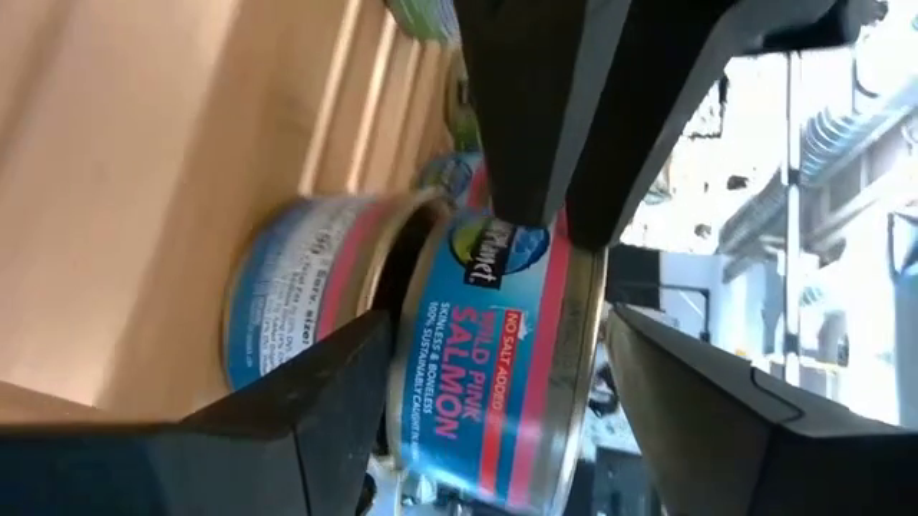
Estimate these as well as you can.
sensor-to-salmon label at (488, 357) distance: 11 cm
